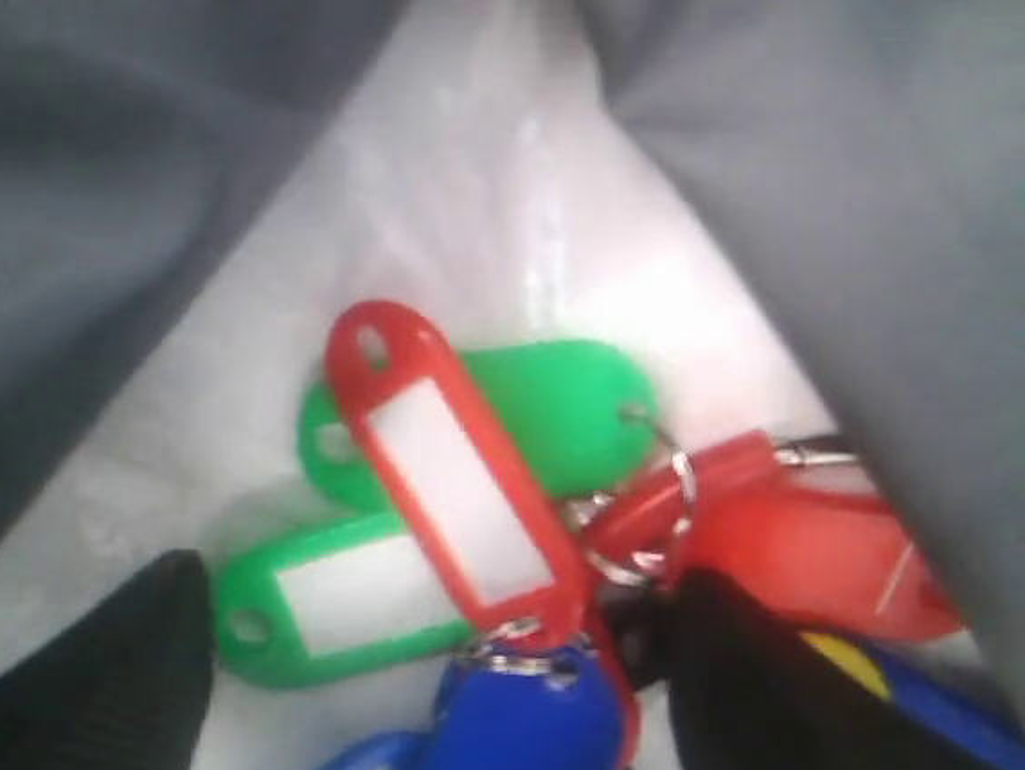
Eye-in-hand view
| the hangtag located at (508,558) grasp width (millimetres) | 17 |
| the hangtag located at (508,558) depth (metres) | 0.113 |
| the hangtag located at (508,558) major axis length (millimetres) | 50 |
